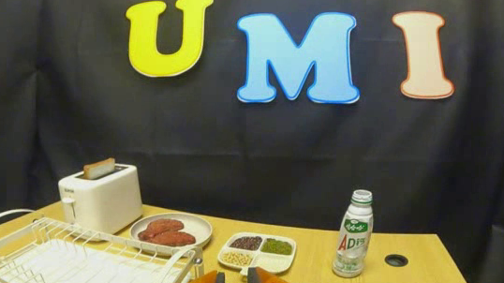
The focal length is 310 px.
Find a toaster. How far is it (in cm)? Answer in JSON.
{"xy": [100, 198], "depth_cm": 63.4}
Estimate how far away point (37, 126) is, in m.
1.005
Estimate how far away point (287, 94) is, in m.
0.829
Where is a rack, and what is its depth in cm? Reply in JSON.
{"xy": [73, 270], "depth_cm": 49.7}
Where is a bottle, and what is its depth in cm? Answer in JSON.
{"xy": [353, 235], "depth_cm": 50.6}
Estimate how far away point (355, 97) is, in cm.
78.6
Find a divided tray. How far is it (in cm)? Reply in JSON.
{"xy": [258, 252], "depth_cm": 61.8}
